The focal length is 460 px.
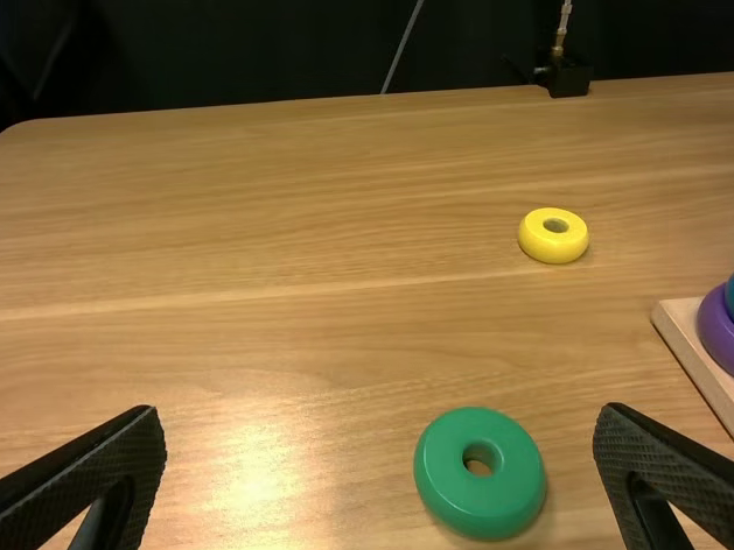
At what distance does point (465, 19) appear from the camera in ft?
1.938

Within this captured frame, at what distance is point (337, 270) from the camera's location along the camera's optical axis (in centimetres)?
32.8

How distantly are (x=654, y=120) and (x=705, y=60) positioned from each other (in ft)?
0.925

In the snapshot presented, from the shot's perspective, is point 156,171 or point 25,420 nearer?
point 25,420

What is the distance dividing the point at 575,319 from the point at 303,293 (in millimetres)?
176

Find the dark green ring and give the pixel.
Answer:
(481, 472)

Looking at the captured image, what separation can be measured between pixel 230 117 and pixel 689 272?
19.42 inches

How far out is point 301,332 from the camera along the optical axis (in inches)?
11.22

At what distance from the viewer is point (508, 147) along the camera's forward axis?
1.497 ft

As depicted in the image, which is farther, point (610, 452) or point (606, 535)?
point (606, 535)

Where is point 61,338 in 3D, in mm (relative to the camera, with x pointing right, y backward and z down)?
(-195, -291, 41)

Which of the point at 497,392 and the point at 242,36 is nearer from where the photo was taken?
the point at 497,392

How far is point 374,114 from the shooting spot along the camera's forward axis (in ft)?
1.747

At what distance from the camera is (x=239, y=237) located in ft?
1.197

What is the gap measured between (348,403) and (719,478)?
198mm

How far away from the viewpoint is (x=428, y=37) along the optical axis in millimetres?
601

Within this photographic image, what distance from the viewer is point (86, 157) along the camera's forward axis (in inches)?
19.12

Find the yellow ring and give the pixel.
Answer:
[556, 235]

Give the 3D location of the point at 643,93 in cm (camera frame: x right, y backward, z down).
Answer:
(33.7, -54.6, -22.2)
